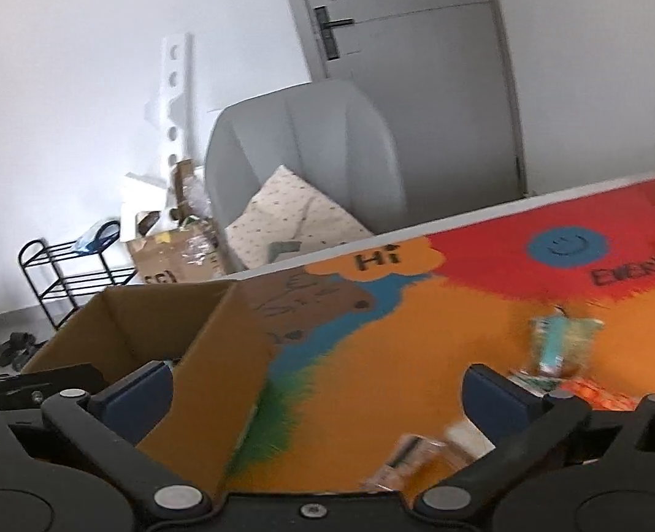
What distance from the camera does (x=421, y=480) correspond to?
267 millimetres

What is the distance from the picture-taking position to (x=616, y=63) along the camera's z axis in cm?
100.2

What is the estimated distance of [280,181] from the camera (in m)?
1.095

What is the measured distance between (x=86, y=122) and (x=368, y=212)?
151.8cm

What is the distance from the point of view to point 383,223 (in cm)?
108.6

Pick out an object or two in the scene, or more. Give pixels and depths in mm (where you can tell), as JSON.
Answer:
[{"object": "open cardboard box", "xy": [215, 336], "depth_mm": 306}, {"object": "red-orange packet", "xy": [598, 395]}, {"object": "pale blue snack packet", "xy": [562, 342], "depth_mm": 308}, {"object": "clear-wrapped snack", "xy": [414, 462]}]

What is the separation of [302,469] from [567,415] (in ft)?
0.844

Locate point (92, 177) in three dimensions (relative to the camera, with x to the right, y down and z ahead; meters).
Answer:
(-1.121, -0.421, 1.966)

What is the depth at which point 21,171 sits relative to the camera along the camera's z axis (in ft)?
6.353

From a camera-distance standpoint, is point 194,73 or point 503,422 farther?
point 194,73

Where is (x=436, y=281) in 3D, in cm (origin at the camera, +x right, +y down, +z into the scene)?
(11.3, 1.6, 46.7)

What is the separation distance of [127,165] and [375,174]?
1.378 m

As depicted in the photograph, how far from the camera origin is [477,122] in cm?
190.6

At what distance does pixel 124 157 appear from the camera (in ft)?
6.329

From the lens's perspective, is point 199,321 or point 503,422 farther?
point 199,321

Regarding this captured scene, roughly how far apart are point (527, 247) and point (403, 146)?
5.138 ft

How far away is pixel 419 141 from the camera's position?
76.55 inches

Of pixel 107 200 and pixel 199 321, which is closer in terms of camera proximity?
pixel 199 321
